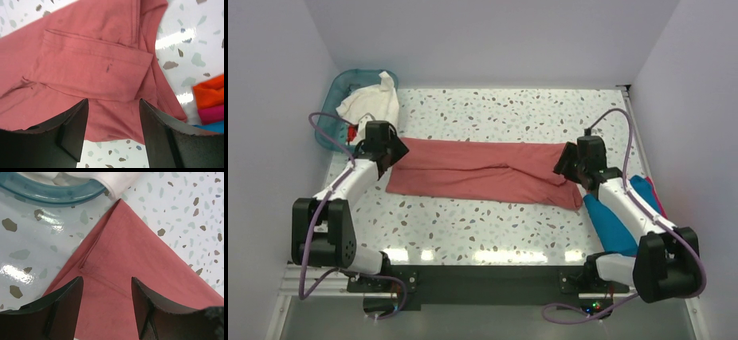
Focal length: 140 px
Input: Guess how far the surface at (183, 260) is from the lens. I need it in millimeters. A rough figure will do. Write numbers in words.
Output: Two hundred ninety-one millimetres
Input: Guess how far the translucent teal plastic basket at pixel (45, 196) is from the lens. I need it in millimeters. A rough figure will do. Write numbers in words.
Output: One hundred twenty-four millimetres
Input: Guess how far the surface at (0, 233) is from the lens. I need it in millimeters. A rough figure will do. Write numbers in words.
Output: One hundred seventy-seven millimetres
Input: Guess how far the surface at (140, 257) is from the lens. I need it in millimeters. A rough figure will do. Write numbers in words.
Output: Two hundred fifty-four millimetres
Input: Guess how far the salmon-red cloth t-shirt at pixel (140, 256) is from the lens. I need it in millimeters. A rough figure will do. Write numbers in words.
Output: Two hundred fifty-three millimetres
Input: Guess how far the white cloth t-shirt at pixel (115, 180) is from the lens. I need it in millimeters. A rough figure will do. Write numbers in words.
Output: One hundred thirty-nine millimetres
